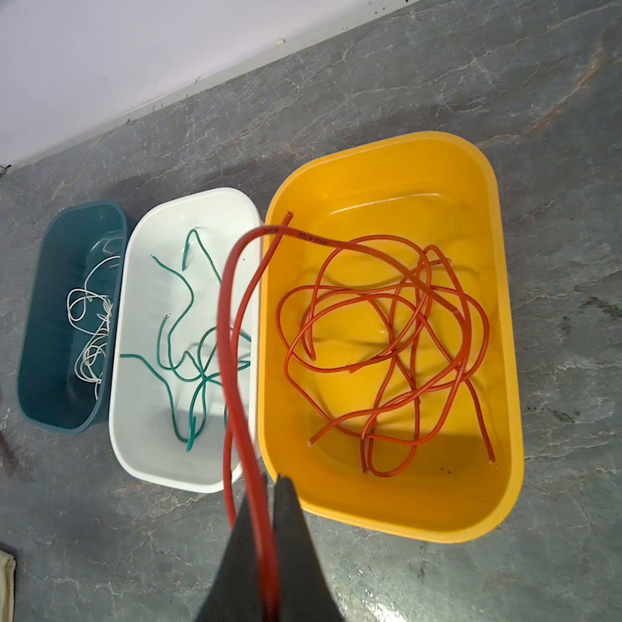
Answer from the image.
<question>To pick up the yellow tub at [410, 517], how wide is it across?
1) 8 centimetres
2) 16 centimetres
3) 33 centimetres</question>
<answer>2) 16 centimetres</answer>
